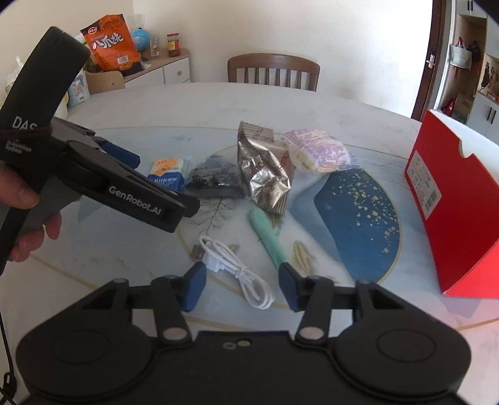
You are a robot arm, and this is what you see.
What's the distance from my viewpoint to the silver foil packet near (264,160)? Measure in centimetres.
approximately 21.3cm

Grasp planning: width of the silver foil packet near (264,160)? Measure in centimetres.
approximately 5.5cm

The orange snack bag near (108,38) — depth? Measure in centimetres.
approximately 51.4cm

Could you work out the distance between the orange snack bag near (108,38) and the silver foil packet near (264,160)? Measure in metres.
approximately 0.781m

